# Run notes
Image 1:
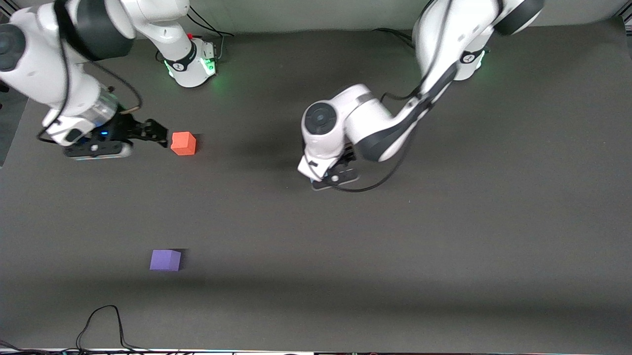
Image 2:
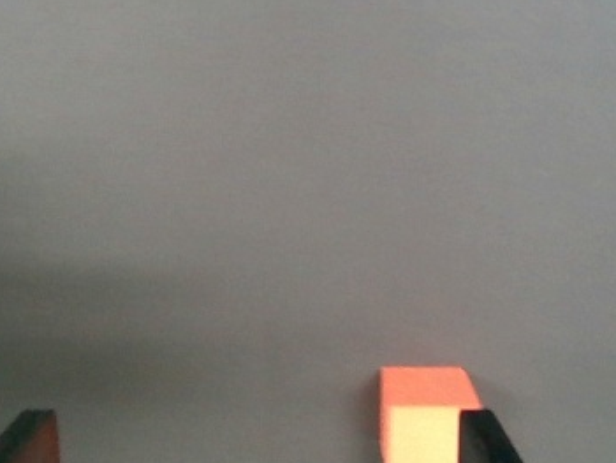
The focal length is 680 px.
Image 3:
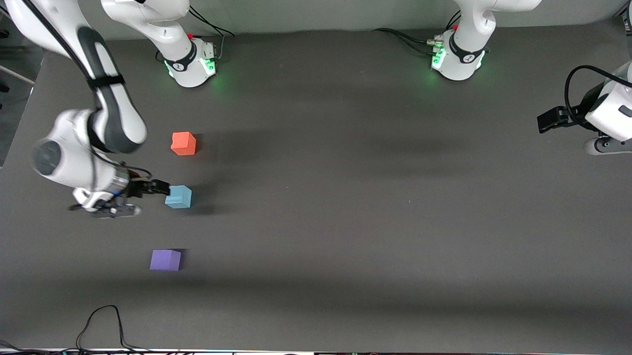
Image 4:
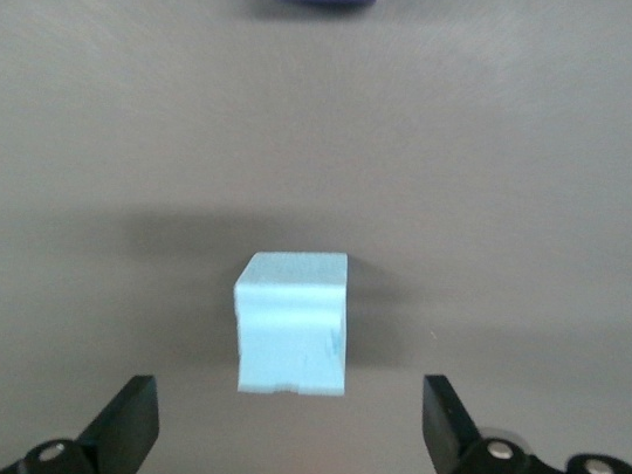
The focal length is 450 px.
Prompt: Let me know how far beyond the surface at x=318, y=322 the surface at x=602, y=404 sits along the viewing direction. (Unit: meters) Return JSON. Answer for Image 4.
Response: {"estimate_m": 0.076}

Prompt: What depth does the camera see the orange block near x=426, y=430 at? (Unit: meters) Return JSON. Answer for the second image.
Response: {"estimate_m": 0.467}

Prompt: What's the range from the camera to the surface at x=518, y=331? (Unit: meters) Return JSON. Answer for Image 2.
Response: {"estimate_m": 0.511}

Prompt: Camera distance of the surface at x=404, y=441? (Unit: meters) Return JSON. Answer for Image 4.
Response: {"estimate_m": 0.322}

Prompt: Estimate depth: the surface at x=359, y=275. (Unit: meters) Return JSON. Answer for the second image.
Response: {"estimate_m": 0.503}

